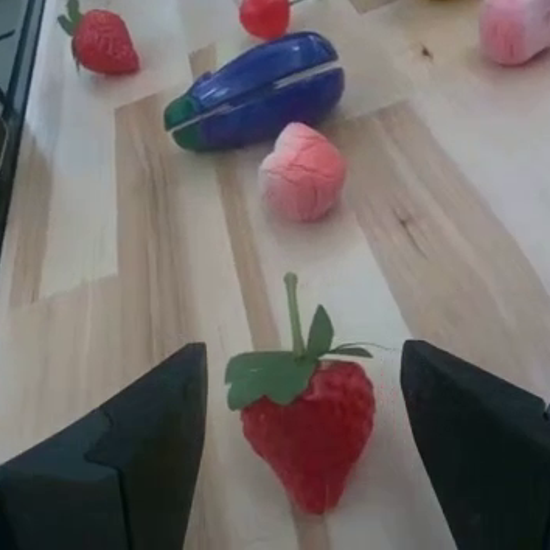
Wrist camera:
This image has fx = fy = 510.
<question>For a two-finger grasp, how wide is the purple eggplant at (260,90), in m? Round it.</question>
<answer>0.03 m</answer>
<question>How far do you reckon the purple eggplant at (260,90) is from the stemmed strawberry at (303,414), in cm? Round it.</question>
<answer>13 cm</answer>
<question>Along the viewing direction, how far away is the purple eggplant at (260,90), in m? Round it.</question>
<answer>0.19 m</answer>
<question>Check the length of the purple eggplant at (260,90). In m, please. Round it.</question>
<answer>0.07 m</answer>
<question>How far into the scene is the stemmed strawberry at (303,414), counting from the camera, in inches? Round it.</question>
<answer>4 in</answer>
